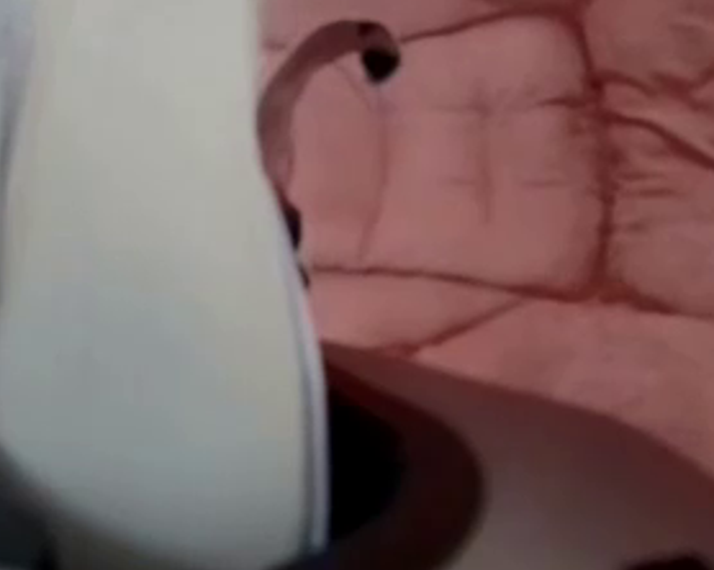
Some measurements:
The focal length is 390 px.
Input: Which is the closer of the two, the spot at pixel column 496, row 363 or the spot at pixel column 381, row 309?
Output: the spot at pixel column 496, row 363
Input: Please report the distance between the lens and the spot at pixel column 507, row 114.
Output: 50.0 cm
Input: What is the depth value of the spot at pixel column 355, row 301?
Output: 53.1 cm
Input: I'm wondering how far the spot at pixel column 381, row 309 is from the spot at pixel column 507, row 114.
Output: 29.5 cm
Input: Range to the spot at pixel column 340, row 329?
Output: 50.9 cm
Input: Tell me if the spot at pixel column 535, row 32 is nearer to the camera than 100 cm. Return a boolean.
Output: true
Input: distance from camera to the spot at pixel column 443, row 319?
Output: 49.4 cm
